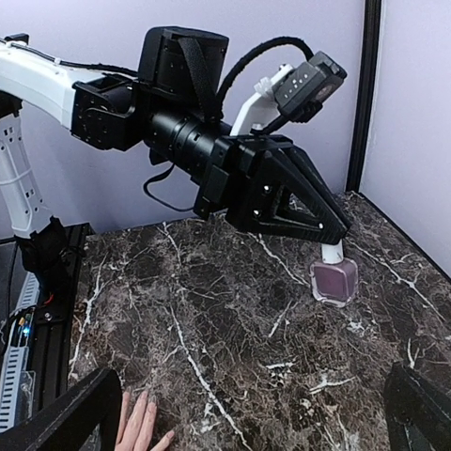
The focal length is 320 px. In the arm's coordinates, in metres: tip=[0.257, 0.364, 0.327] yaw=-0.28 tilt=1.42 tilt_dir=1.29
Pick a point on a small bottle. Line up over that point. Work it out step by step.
Small bottle: pixel (334, 276)
Where the gripper would land: below the image
Gap right in the image ≈ 0.064 m
Gap up in the image ≈ 0.126 m
Image right, in the arm's axes = (cos(yaw), sin(yaw)) = (cos(-0.28), sin(-0.28)) = (0.961, -0.276)
Image up, in the arm's axes = (-sin(yaw), cos(yaw)) = (0.276, 0.961)
Move = gap right × image right + gap up × image up = 0.064 × (0.961, -0.276) + 0.126 × (0.276, 0.961) = (0.096, 0.103) m
Target = tip + move = (0.257, 0.364) + (0.096, 0.103) = (0.353, 0.467) m
Distance to move = √(0.096² + 0.103²) = 0.141 m
Lined up to begin with (within 0.02 m)? 0.141 ≥ 0.02, so no
